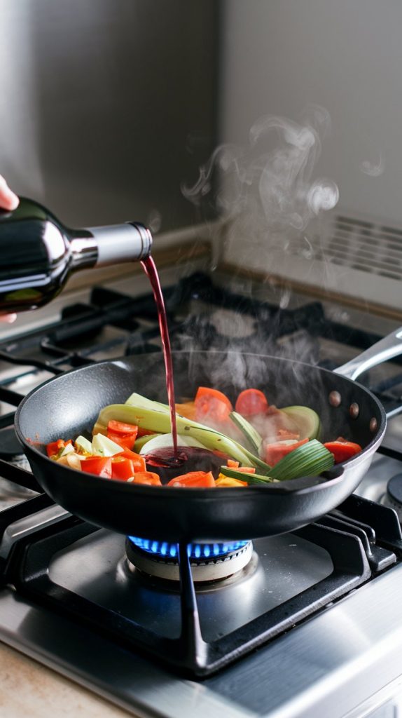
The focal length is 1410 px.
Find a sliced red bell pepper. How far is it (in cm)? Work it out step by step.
Position in the image: (194, 479)
Opposite edges: (169, 481), (213, 479)
Size in the image = sqrt((213 - 169)^2 + (481 - 479)^2) = 44 px
True size ≈ 3.5 cm
Depth = focal length * true size / size in the image = 1410 * 3.5 / 44 = 112.2 cm
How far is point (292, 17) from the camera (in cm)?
161.7
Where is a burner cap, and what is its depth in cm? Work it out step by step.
Position in the image: (198, 557)
Opposite edges: (127, 557), (248, 561)
Size in the image = sqrt((248 - 127)^2 + (561 - 557)^2) = 121 px
True size ≈ 9.5 cm
Depth = focal length * true size / size in the image = 1410 * 9.5 / 121 = 110.7 cm
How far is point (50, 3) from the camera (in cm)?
153.6
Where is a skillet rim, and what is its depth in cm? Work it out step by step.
Position in the image: (223, 490)
Opposite edges: (14, 424), (375, 447)
Size in the image = sqrt((375 - 14)^2 + (447 - 424)^2) = 362 px
True size ≈ 25.4 cm
Depth = focal length * true size / size in the image = 1410 * 25.4 / 362 = 98.9 cm
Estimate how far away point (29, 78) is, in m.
1.543
